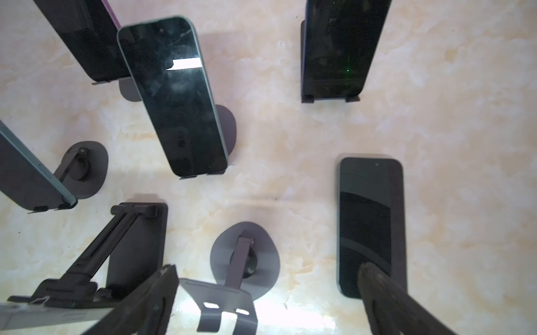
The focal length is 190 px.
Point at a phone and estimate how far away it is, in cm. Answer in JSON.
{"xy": [159, 47], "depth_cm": 17.0}
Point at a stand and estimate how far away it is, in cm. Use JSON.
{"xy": [136, 254], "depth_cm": 24.0}
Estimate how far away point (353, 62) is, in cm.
19.7
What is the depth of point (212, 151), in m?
0.217
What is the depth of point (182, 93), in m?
0.189
